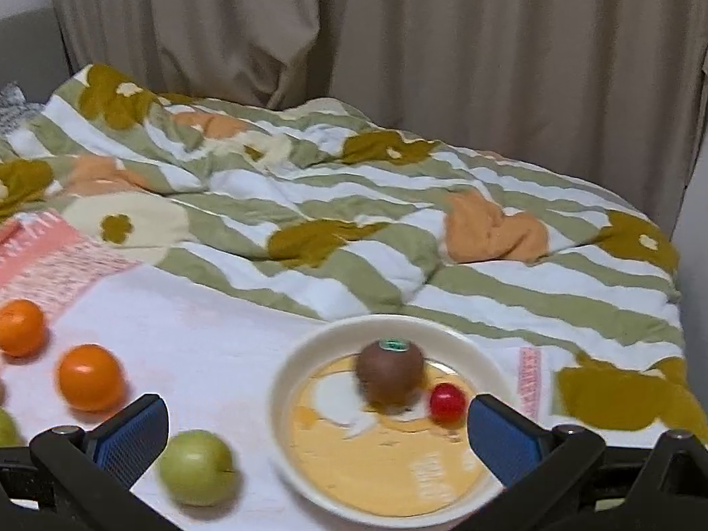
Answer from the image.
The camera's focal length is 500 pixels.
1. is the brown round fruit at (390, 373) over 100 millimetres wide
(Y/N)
N
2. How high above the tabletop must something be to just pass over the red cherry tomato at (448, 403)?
29 millimetres
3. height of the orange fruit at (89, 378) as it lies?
44 millimetres
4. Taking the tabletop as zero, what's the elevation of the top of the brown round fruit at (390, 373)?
46 millimetres
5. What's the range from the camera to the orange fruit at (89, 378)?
367 millimetres
